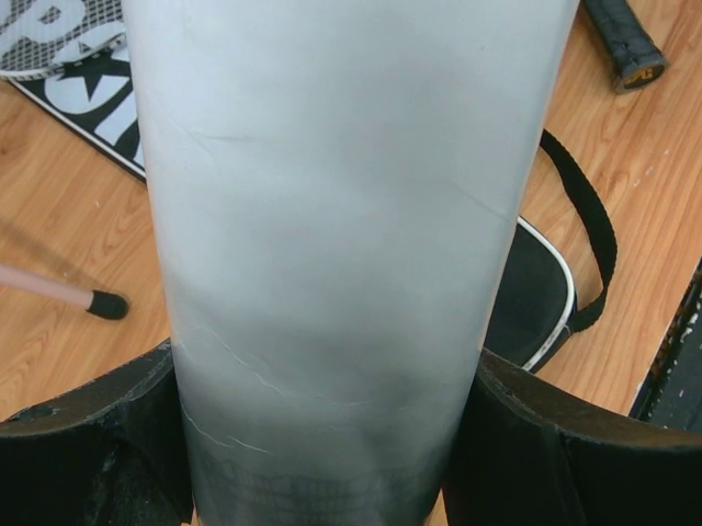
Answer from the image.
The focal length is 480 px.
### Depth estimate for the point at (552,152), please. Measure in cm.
~31.4 centimeters

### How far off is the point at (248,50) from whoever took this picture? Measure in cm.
~5.3 centimeters

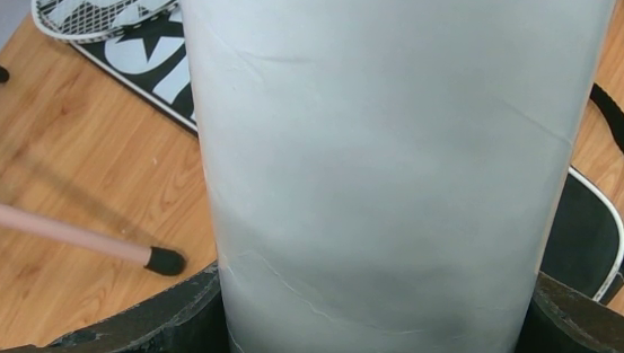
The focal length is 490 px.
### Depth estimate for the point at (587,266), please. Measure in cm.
~25.2 centimeters

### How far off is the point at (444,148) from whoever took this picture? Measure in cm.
~6.1 centimeters

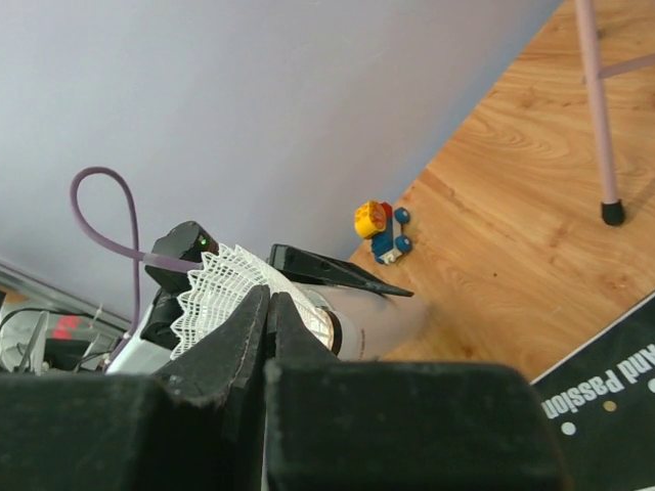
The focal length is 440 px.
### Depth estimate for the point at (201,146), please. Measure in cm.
~72.6 centimeters

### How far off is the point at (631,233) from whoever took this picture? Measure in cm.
~46.5 centimeters

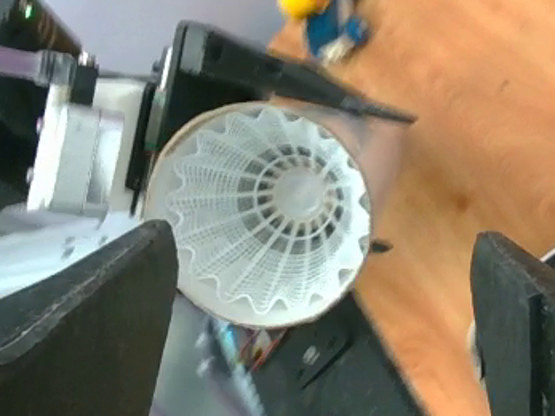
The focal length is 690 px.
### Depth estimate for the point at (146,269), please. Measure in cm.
~13.3 centimeters

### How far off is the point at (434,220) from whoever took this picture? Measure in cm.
~54.2 centimeters

